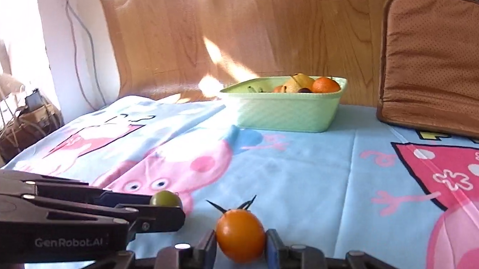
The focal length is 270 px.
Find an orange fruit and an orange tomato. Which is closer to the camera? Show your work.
Orange fruit: at (323, 85), depth ≈ 34.2 cm
Orange tomato: at (240, 234), depth ≈ 13.3 cm
Depths: 13.3 < 34.2
Closer to the camera: orange tomato
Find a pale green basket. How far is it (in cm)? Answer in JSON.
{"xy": [303, 112], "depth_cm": 31.8}
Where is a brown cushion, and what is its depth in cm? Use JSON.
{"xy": [456, 69], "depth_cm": 33.2}
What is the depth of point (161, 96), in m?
0.665
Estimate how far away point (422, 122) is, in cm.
30.3
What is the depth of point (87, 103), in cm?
77.2
